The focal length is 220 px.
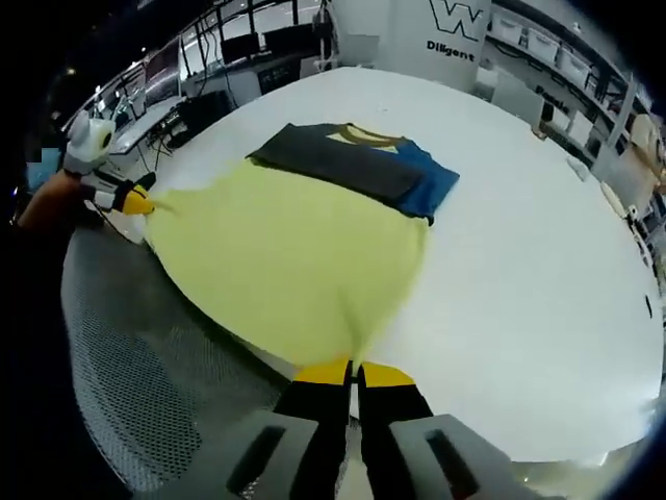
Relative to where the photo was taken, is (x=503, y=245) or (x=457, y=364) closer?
(x=457, y=364)

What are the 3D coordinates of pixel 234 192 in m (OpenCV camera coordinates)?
(-0.173, -0.108, 0.300)

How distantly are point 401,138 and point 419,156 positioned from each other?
0.225 ft

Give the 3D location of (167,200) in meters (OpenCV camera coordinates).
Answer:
(-0.327, -0.112, 0.293)

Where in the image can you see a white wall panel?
(436, 31)

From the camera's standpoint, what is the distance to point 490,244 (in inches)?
10.31

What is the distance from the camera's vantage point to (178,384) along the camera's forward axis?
17.0 centimetres

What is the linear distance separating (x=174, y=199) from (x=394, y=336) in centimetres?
41.4

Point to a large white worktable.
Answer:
(542,271)

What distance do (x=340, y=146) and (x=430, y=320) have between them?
0.324 metres

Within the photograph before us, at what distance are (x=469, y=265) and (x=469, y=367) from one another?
0.126 metres

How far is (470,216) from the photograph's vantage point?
0.939 feet

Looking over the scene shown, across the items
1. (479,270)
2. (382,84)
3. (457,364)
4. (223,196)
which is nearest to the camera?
(457,364)

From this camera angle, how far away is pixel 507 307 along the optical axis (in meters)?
0.216

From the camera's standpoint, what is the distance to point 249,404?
0.563ft

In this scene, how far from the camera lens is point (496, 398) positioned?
0.540 feet

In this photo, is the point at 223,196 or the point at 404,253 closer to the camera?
the point at 404,253

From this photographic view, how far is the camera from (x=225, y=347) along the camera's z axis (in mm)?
202

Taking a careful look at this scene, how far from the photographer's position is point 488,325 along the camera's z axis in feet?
0.683
